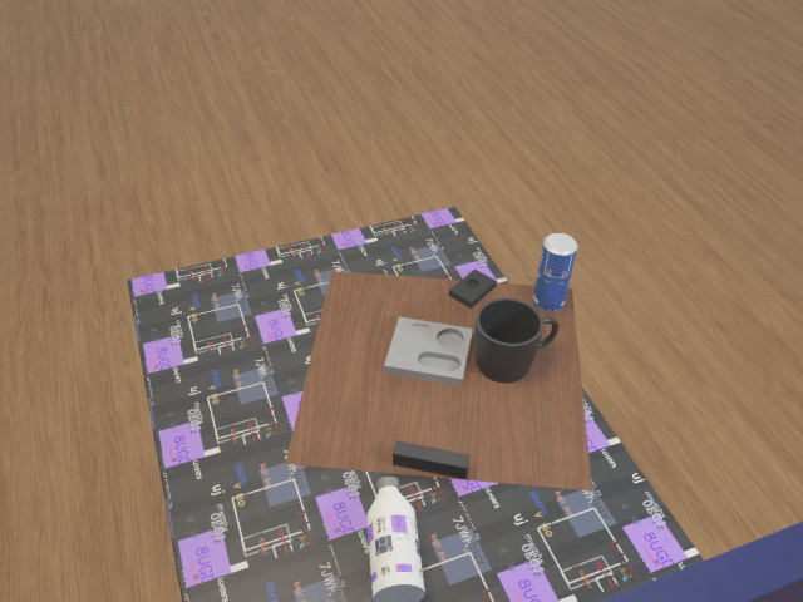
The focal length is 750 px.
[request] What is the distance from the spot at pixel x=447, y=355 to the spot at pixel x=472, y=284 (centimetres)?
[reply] 18.1 centimetres
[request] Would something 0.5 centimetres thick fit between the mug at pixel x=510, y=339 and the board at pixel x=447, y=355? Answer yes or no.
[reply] yes
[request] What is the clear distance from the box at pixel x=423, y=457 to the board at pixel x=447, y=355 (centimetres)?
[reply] 13.6 centimetres
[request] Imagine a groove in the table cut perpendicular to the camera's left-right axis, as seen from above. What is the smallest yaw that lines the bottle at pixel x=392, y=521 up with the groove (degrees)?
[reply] 6°
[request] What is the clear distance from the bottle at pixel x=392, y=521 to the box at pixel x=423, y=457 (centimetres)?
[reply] 4.2 centimetres
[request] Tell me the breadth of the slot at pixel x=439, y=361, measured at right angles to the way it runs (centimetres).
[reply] 3.2 centimetres
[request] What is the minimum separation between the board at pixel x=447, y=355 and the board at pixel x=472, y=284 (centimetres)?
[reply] 6.2 centimetres
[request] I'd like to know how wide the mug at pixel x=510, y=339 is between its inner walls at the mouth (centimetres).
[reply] 9.0 centimetres
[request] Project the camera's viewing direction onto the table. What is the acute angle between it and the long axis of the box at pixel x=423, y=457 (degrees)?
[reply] 78°
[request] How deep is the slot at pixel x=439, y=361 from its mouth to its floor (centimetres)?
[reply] 1.2 centimetres
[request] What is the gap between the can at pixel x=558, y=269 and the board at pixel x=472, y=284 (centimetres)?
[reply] 6.7 centimetres
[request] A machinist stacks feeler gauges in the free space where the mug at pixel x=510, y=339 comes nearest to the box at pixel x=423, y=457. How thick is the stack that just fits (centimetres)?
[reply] 15.4 centimetres
